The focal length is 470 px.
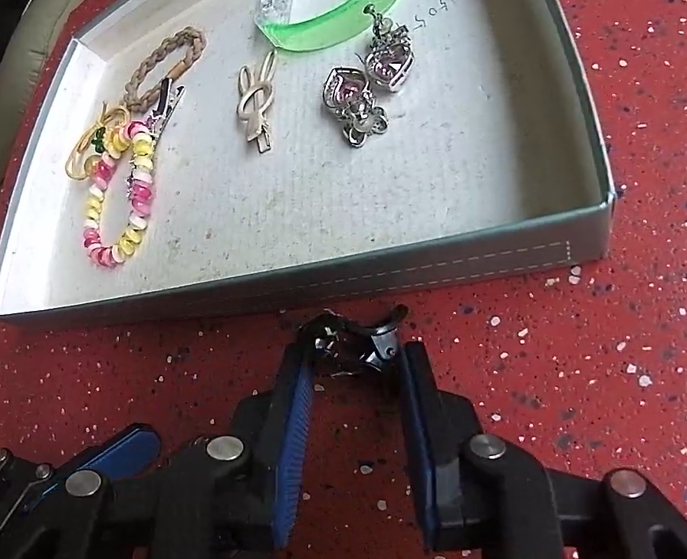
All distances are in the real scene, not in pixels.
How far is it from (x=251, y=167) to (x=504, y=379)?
0.121 metres

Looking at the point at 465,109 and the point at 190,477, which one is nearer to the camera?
the point at 190,477

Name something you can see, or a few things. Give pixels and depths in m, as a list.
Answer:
- small black hair clip (356, 342): 0.127 m
- tray (582, 116): 0.096 m

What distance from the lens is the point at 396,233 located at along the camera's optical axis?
14.2cm

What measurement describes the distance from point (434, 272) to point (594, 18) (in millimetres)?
111

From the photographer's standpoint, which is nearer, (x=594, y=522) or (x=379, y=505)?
(x=594, y=522)

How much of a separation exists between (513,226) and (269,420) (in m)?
0.062

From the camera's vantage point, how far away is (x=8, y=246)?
226mm

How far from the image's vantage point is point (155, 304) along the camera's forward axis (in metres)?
0.149

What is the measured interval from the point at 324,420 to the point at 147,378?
0.086m

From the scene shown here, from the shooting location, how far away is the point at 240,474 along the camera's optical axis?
0.252 feet

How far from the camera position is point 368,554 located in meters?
0.122

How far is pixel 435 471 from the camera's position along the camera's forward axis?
7.6 cm

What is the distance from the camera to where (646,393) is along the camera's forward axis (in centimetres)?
10.0

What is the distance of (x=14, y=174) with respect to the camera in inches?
13.32

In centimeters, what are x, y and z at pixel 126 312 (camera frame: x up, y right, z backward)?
(-1.3, -8.1, -16.4)

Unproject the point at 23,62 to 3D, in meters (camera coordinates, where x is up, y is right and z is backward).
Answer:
(0.404, -0.628, -0.690)

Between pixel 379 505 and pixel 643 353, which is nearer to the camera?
pixel 643 353
